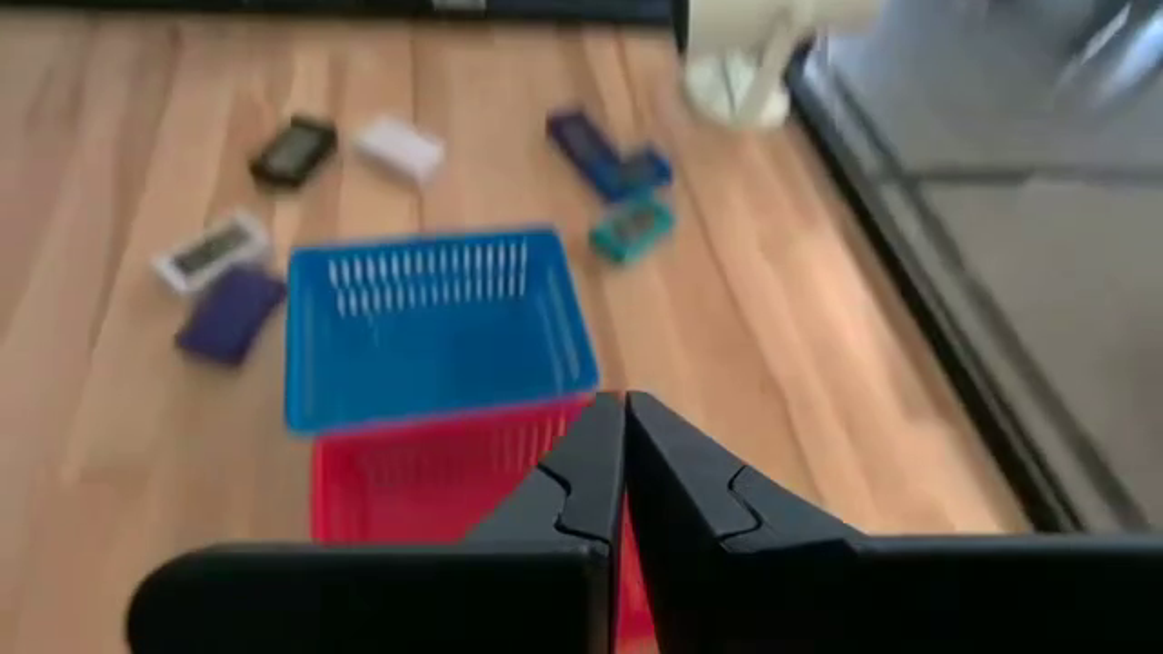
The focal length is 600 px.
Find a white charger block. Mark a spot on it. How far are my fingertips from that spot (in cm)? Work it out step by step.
Where the fingertips would meet: at (637, 427), depth ≈ 10.9 cm
White charger block: at (409, 151), depth ≈ 45.0 cm
Forward = object depth − fingertip depth = 45.0 − 10.9 = 34.1 cm
Right of the fingertips ≈ -13.9 cm
Down from the fingertips ≈ -15.1 cm
Straight-line distance = √(forward² + right² + down²) = √(34.1² + (-13.9)² + (-15.1)²) = 39.8 cm
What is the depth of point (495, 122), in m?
0.51
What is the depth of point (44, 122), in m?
0.43
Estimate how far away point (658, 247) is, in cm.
45.3
